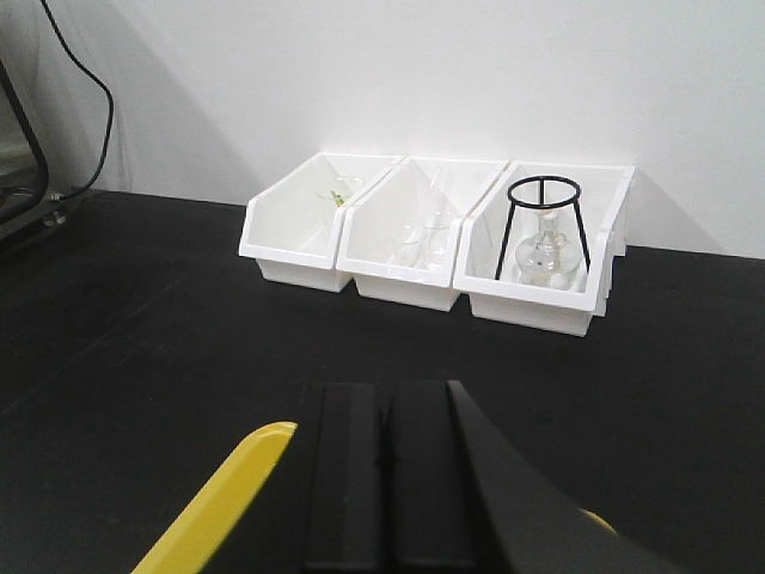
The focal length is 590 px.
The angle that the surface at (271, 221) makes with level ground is 80°.
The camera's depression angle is 33°.
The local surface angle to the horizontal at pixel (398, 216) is 86°.
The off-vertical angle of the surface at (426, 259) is 87°.
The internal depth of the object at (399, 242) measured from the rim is 100 mm.
